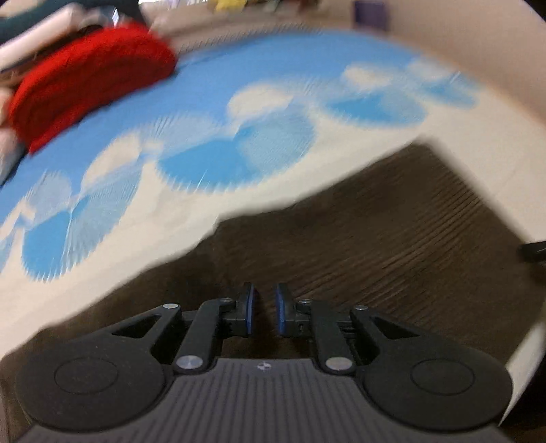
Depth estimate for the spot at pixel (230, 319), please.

0.093 m

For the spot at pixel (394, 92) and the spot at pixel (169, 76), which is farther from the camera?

The spot at pixel (169, 76)

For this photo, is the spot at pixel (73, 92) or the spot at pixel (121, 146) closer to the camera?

The spot at pixel (121, 146)

